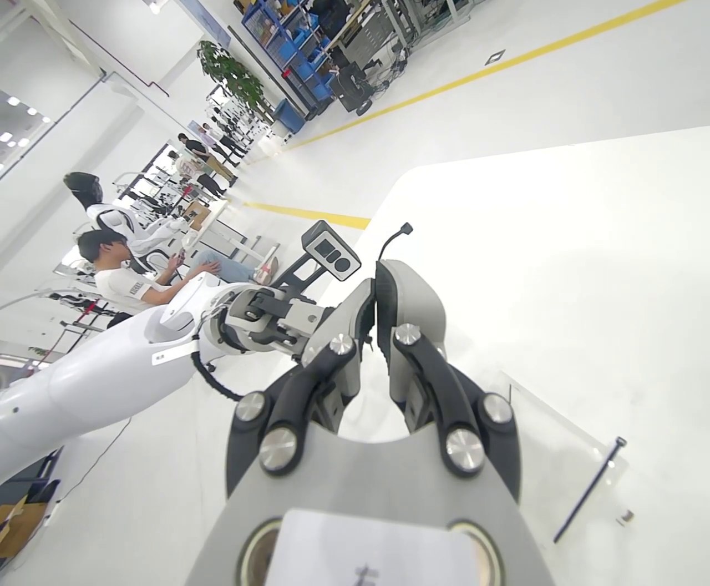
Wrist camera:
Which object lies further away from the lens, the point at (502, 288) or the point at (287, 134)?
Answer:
The point at (287, 134).
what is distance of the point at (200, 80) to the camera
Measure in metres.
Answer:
Roughly 5.17 m.
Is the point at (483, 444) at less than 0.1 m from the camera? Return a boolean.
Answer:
True
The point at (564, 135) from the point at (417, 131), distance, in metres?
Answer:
Roughly 1.25 m.
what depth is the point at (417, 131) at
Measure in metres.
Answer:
Roughly 2.20 m.
